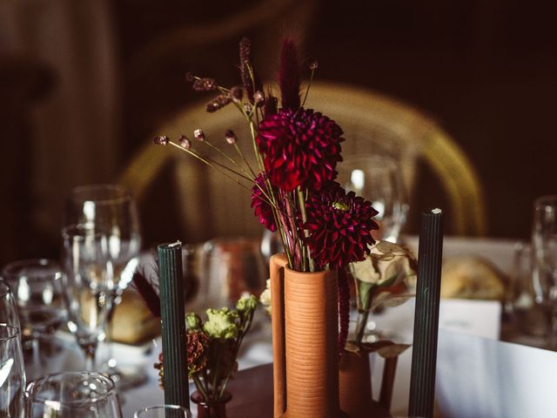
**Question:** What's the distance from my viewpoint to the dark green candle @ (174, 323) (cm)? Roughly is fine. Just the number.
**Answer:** 106

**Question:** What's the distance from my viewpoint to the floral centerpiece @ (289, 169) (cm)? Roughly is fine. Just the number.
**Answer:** 100

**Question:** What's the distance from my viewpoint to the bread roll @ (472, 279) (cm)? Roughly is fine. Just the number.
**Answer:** 156

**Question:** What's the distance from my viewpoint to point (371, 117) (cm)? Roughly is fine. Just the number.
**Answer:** 228

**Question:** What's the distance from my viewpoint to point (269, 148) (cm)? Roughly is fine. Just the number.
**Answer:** 101

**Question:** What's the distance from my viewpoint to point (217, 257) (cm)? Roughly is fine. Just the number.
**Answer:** 145

